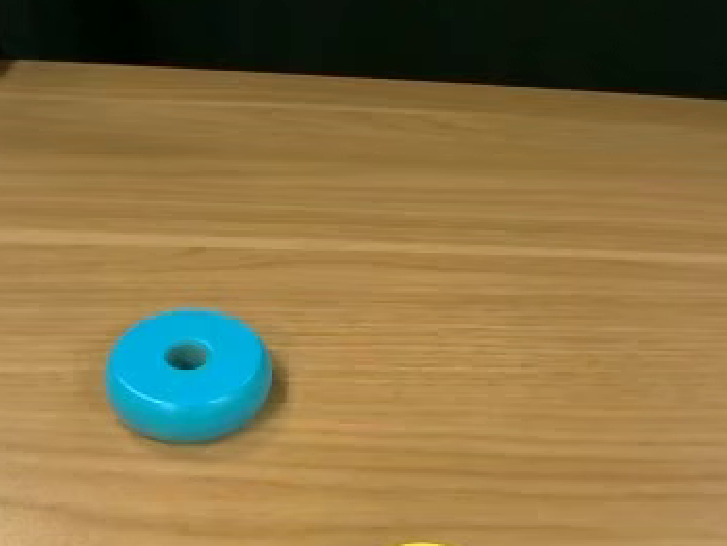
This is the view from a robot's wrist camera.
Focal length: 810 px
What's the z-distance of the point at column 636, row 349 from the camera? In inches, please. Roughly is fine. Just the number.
14

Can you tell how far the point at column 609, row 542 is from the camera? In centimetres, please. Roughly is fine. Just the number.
28

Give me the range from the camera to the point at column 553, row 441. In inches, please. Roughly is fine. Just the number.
12

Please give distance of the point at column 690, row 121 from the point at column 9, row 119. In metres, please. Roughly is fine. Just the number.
0.47

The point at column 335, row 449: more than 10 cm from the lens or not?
Yes

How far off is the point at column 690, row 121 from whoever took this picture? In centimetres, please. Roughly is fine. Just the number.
59

